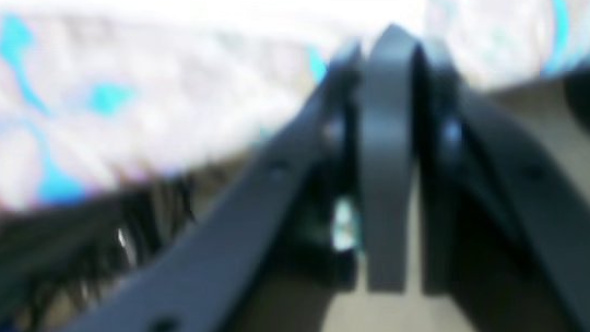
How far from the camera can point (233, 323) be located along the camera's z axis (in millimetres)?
65

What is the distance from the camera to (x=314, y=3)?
182mm

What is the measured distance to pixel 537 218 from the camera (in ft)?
0.229

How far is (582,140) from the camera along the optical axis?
2.983ft

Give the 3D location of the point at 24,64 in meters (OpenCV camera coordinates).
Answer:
(-0.076, -0.030, 0.187)

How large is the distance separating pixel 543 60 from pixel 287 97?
0.275ft

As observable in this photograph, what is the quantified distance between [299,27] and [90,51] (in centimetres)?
6.1

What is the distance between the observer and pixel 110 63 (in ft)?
0.611

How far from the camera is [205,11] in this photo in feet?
0.602

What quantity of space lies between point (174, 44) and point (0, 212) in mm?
71

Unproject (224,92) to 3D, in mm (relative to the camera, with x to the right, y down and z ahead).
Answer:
(-20, -23, 187)

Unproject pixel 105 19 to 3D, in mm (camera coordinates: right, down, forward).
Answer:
(-54, -43, 184)

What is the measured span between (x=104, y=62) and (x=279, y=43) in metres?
0.051

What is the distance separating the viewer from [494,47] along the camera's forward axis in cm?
18.3

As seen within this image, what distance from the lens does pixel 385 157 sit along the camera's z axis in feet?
0.293

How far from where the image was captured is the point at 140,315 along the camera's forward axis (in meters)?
0.065
